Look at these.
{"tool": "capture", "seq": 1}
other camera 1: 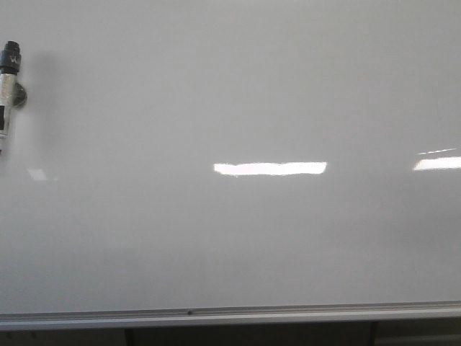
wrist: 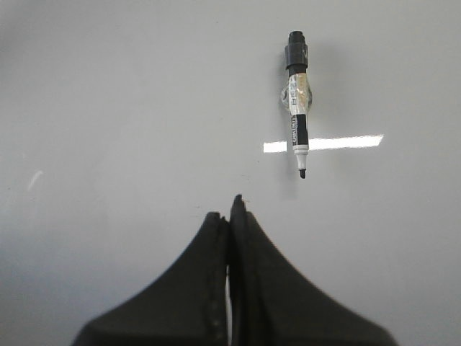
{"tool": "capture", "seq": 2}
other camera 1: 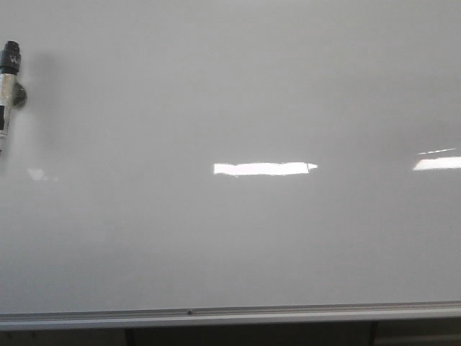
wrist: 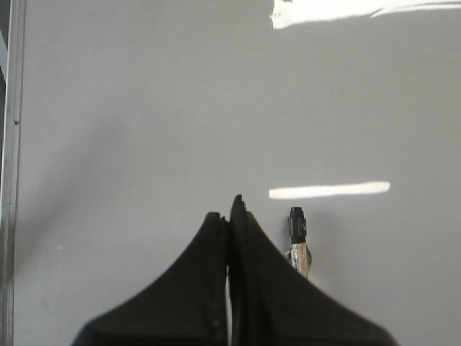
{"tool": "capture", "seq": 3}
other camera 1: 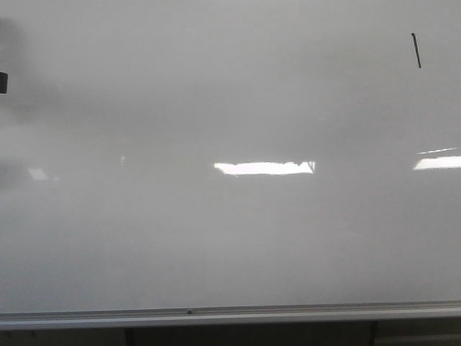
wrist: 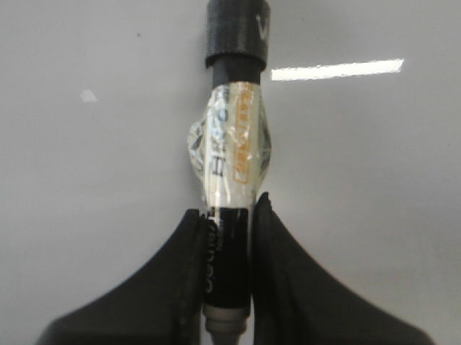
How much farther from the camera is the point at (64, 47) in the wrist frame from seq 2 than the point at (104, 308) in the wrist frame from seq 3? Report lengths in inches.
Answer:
16.7in
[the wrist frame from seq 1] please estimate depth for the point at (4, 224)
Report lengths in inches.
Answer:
about 14.0in
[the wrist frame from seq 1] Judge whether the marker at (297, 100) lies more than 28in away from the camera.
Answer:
no
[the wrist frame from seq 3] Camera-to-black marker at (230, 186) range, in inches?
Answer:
about 4.4in
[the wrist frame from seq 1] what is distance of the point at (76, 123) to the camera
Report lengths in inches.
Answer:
about 14.1in
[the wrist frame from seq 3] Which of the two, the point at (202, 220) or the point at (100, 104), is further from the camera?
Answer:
the point at (100, 104)
